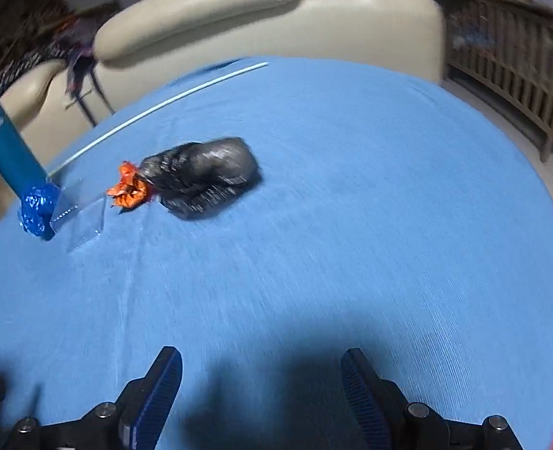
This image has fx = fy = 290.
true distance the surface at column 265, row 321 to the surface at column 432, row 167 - 20.5 cm
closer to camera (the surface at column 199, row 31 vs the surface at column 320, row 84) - the surface at column 320, row 84
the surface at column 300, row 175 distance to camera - 26.4 cm
